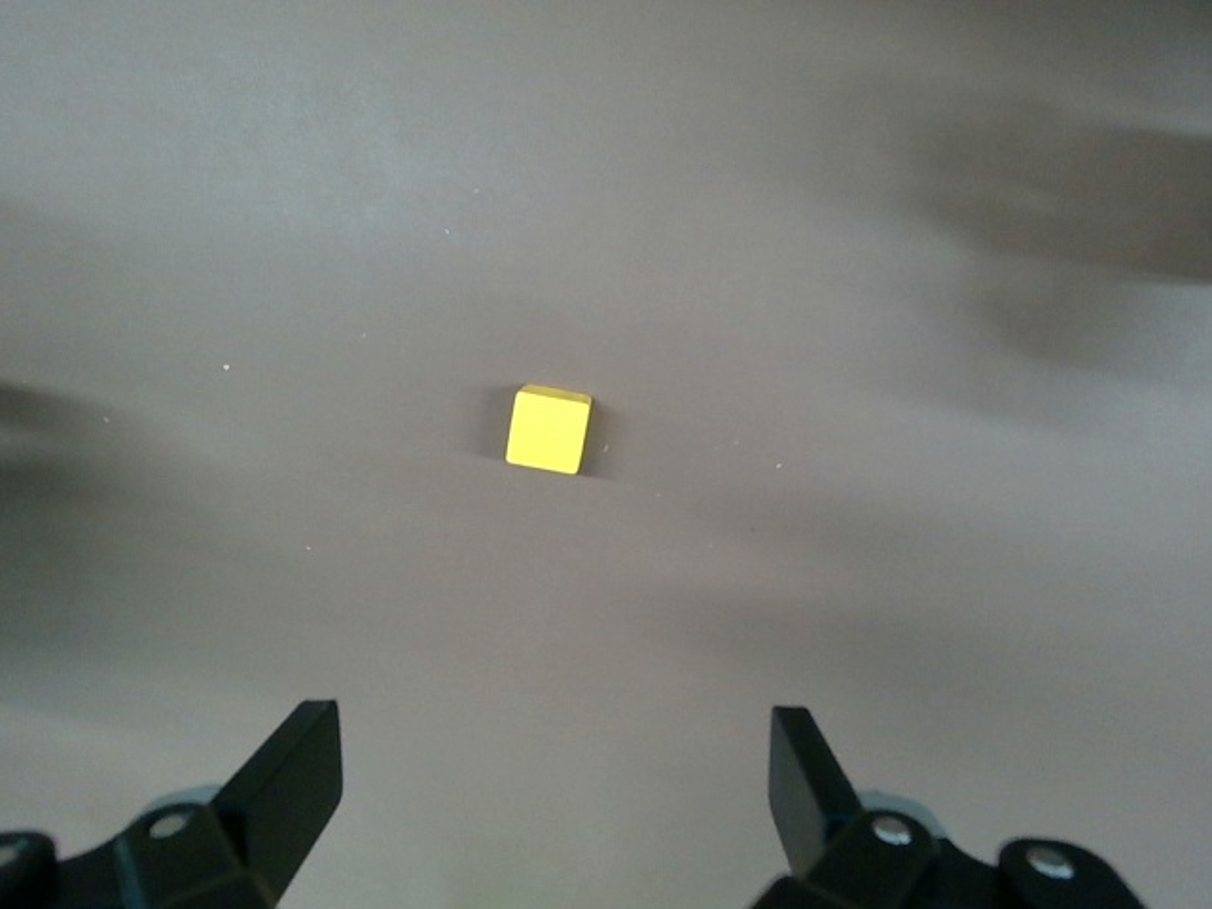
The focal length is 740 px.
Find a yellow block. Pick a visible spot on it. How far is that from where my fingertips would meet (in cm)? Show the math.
Where the fingertips would meet: pixel (562, 724), depth: about 16.4 cm
Yellow block: pixel (550, 427), depth: about 49.3 cm
Ahead = object depth - fingertip depth = 49.3 - 16.4 = 32.9 cm
Right of the fingertips: about -3.0 cm
Down from the fingertips: about -8.0 cm
Distance = sqrt(ahead^2 + right^2 + down^2) = sqrt(32.9^2 + (-3.0)^2 + (-8.0)^2) = 34.0 cm
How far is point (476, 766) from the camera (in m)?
0.597
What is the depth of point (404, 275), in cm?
51.9
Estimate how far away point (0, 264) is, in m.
0.519
